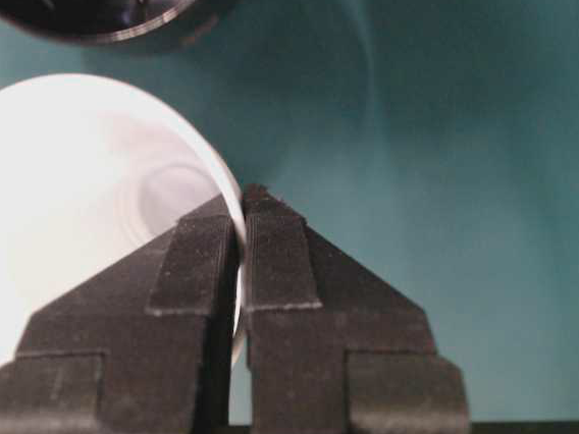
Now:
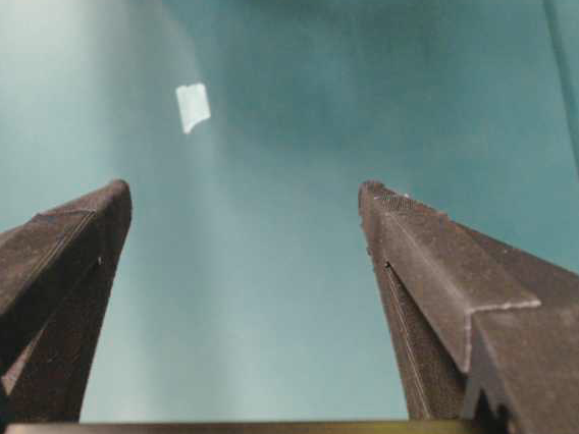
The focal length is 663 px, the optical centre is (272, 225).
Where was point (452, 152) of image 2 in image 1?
[467, 259]
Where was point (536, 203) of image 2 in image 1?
[565, 316]
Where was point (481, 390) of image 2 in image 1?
on the gripper
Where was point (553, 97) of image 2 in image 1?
out of view
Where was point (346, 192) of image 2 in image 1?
hidden
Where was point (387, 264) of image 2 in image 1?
on the gripper
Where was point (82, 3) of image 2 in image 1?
[4, 85]
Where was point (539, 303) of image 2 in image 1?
on the gripper
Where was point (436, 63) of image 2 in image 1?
[452, 151]
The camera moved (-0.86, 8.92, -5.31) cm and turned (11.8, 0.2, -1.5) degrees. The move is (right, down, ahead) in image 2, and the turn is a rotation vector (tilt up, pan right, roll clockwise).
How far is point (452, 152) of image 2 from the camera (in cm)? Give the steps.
Same point in image 1: (467, 259)
Lens distortion: small
Without the rotation = (467, 259) rotated by (-11.8, -0.2, 1.5) degrees = (468, 405)
Shift in y = 405 - 152 = 253 px
Pixels from centre = 405 - 225 = 180 px
Depth = (focal length * move down - pixels from centre * move ahead) / shift = (663 * 8.92 - 180 * (-5.31)) / 253 = (5913.96 - (-955.8)) / 253 = 6869.76 / 253 = 27.2 cm
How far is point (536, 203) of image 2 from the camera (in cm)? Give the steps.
Same point in image 1: (565, 316)
Lens distortion: small
Without the rotation = (565, 316) rotated by (-11.8, -0.2, 1.5) degrees = (573, 469)
Shift in y = 469 - 203 = 266 px
Pixels from centre = 469 - 225 = 244 px
Depth = (focal length * move down - pixels from centre * move ahead) / shift = (663 * 8.92 - 244 * (-5.31)) / 266 = (5913.96 - (-1295.64)) / 266 = 7209.6 / 266 = 27.1 cm
